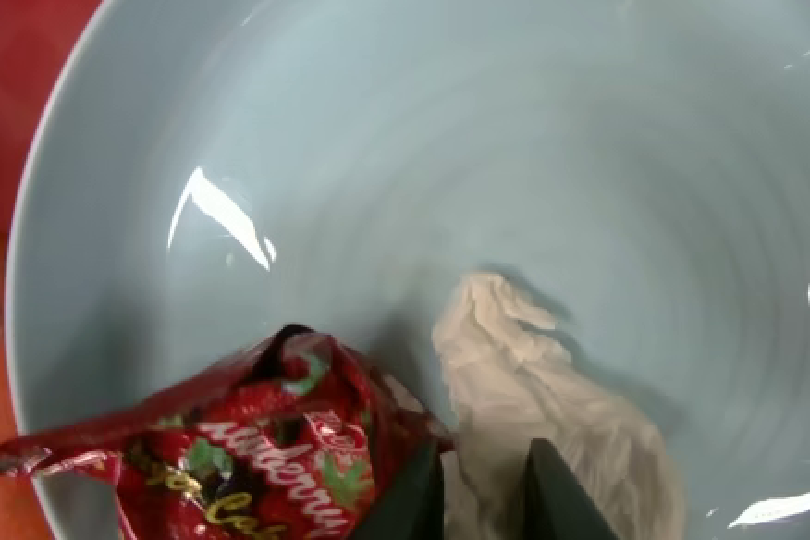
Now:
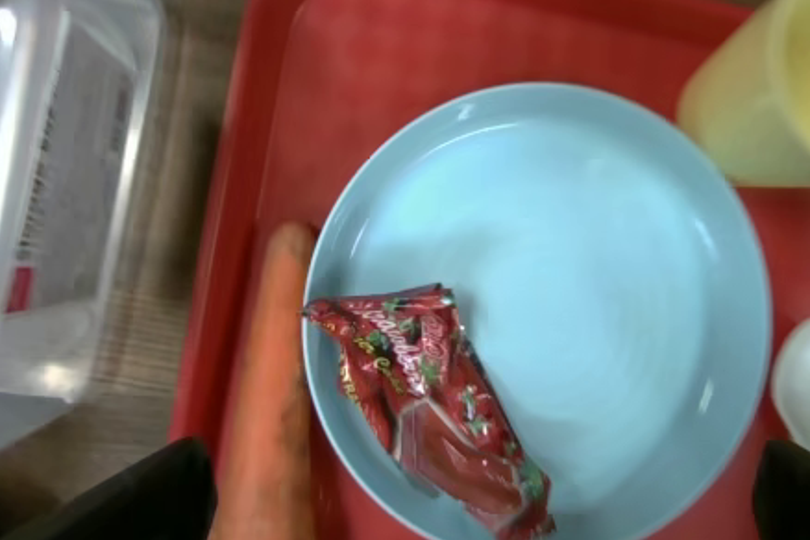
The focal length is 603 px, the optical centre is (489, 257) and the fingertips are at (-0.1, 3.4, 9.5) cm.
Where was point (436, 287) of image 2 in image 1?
[297, 342]
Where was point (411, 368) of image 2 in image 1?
[307, 486]
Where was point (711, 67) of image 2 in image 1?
out of view
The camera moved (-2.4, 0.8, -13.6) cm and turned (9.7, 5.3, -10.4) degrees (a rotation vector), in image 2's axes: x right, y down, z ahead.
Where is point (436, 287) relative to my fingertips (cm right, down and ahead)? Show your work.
Match in image 1: (297, 342)
Lens distortion: small
Corrected for the turn = (297, 342) rotated by (-9.7, -5.3, 10.4) degrees = (203, 410)
Disparity in x = 203 - 436 = -233 px
Pixels from centre = 203 - 489 = -286 px
Depth = (focal length * move right - pixels from centre * move ahead) / disparity = (603 * (-2.4) - (-286) * (-13.6)) / (-233) = (-1447.2 - 3889.6) / (-233) = -5336.8 / (-233) = 22.9 cm
Right of the camera = (x - centre x) * depth / focal length = (436 - 489) * 22.9 / 603 = -2.0 cm
Down from the camera = (y - centre y) * depth / focal length = (287 - 257) * 22.9 / 603 = 1.1 cm
Offset = (right, down, depth) - fingertips = (-2.0, 1.1, 22.9) - (-0.1, 3.4, 9.5) = (-1.9, -2.3, 13.4) cm
If I closed now, would that point be between the fingertips? no
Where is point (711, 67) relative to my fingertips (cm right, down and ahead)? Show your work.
Match in image 1: out of view, so can't triangulate
Depth by eye ~ 23.2 cm
Right of the camera = (x - centre x) * depth / focal length = (711 - 489) * 23.2 / 603 = 8.5 cm
Down from the camera = (y - centre y) * depth / focal length = (67 - 257) * 23.2 / 603 = -7.3 cm
Offset = (right, down, depth) - fingertips = (8.5, -7.3, 23.2) - (-0.1, 3.4, 9.5) = (8.6, -10.7, 13.7) cm
If I closed now, would that point be between the fingertips? no
